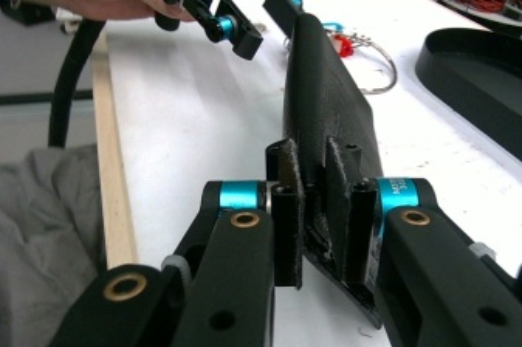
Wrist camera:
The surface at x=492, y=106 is 2.4 cm above the tabletop.
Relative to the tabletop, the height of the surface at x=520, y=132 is 2.0 cm.
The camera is 15.5 cm above the tabletop.
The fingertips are 7.2 cm off the tabletop.
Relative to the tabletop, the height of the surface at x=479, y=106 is 1.8 cm.
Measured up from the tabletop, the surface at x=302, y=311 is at 0.0 cm.
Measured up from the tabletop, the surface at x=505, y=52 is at 1.5 cm.
